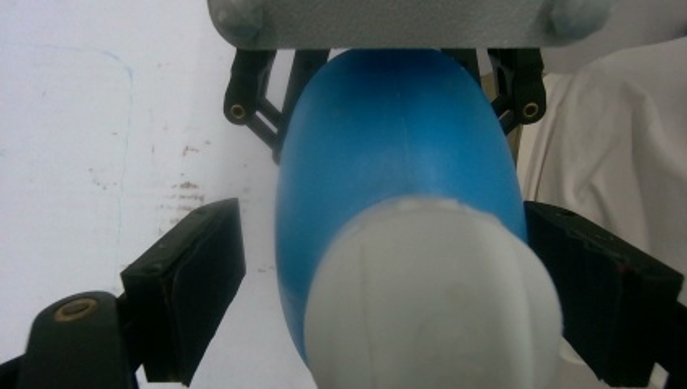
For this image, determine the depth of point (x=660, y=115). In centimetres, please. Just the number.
32.6
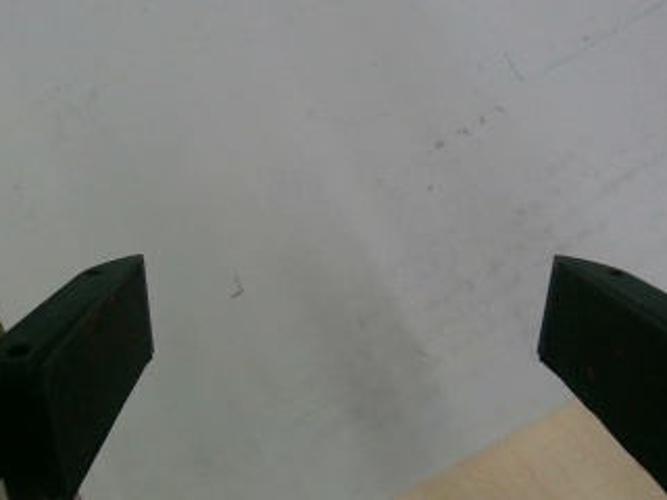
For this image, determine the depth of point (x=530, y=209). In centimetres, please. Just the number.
19.3
